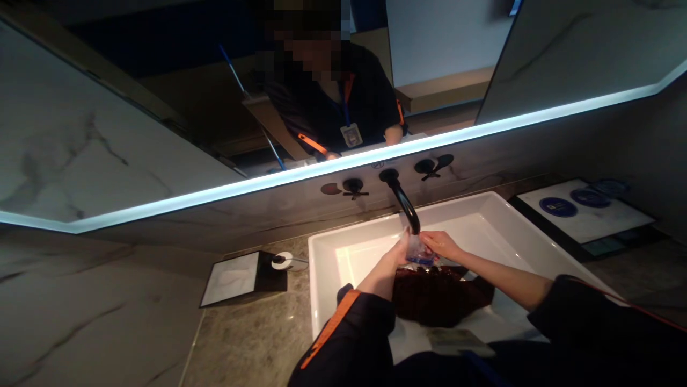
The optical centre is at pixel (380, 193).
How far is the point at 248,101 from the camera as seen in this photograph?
177.2 cm

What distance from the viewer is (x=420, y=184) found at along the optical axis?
57.8cm

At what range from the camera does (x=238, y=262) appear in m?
0.505

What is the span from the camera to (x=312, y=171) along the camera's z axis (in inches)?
13.52

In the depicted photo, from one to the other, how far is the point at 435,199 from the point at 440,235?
1.020ft

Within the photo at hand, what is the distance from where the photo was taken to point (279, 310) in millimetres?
527

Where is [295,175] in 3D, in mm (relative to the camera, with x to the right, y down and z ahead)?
(-167, -47, 340)

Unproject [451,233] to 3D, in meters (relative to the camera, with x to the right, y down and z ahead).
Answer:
(0.267, 0.195, 0.635)

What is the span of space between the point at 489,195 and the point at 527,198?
0.168 meters

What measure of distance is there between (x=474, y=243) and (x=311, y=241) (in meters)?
0.522

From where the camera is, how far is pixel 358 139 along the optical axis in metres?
0.730

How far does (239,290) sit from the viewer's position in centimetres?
45.4

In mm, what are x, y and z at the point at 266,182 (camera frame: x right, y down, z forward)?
(-222, -29, 339)

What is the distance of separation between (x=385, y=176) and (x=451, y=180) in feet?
0.899

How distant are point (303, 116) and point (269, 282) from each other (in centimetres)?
76.4

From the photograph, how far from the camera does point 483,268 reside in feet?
1.088

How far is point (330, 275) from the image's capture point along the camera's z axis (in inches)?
19.09

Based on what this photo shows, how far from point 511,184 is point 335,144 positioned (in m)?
0.777
